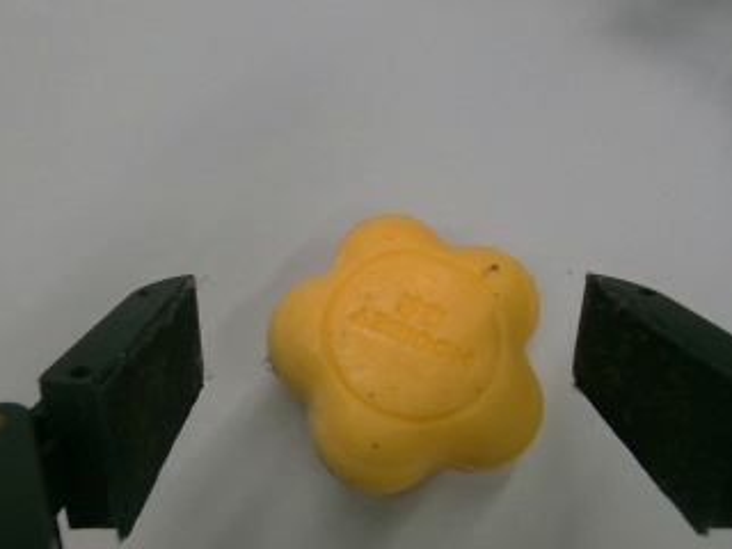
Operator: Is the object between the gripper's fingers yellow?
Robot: Yes, it is yellow.
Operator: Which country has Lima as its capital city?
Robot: Peru.
Operator: depth from camera for the yellow flower-shaped soap seen at column 408, row 348
Robot: 10.9 cm.
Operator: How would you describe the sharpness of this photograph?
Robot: Slightly soft and grainy.
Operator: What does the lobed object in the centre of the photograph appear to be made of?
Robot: It appears to be made of a smooth, waxy material resembling soap.
